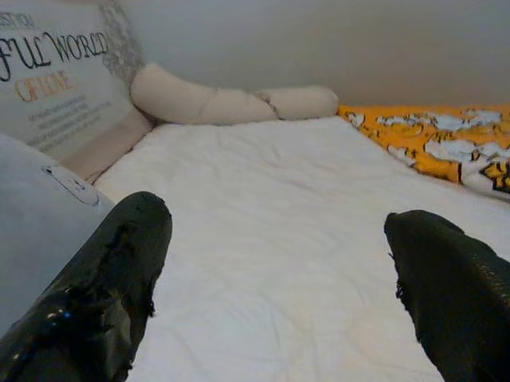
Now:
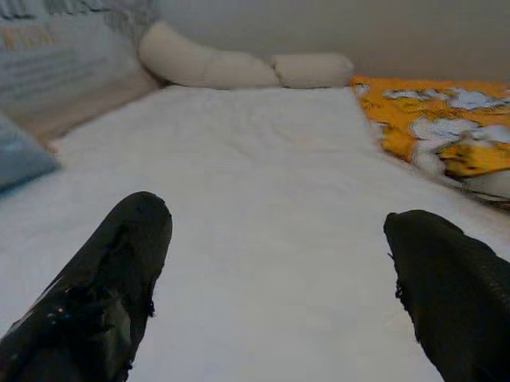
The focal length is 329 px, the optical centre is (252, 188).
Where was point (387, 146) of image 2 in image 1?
[424, 169]
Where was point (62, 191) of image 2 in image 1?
hidden
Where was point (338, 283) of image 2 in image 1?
hidden
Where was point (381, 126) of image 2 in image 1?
[404, 151]
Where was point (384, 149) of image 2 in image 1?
[421, 171]
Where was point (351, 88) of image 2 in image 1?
[342, 117]
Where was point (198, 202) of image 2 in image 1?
[304, 241]
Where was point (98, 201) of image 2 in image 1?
[202, 254]
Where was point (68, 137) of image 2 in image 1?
[100, 188]
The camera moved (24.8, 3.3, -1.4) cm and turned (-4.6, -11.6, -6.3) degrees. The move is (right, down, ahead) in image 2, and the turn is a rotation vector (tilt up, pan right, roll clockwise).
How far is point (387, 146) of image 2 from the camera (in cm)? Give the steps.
Match in image 1: (424, 169)
Lens distortion: small
With the camera's turn undone = (424, 169) rotated by (4.6, 11.6, 6.3) degrees = (525, 164)
Parallax in x = 525 − 387 = 138 px
Pixels from centre = 525 − 252 = 273 px
Depth = (focal length × move right − pixels from centre × move ahead) / parallax = (329 × 24.8 − 273 × (-1.4)) / 138 = (8159.2 − (-382.2)) / 138 = 8541.4 / 138 = 61.9 cm
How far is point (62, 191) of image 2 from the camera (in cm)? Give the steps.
Match in image 1: hidden, so can't triangulate
Depth ≈ 52.4 cm
